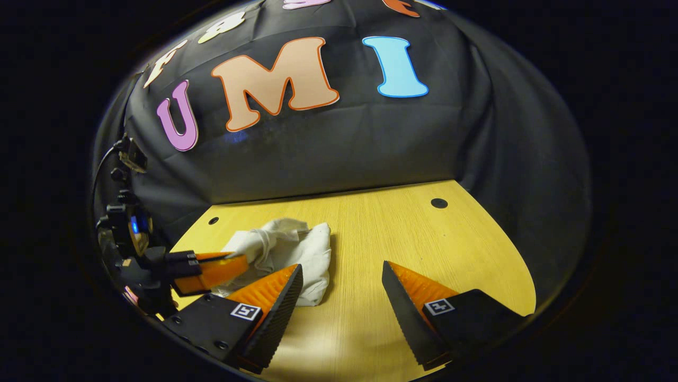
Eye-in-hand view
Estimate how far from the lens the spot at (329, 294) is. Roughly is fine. 295 mm
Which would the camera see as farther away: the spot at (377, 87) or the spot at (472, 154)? the spot at (472, 154)
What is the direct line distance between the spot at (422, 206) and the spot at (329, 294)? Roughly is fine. 397 mm
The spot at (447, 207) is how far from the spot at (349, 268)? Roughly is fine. 373 mm
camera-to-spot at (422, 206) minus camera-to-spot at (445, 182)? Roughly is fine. -96 mm
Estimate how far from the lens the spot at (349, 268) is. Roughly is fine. 349 mm
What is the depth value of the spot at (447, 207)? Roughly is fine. 467 mm
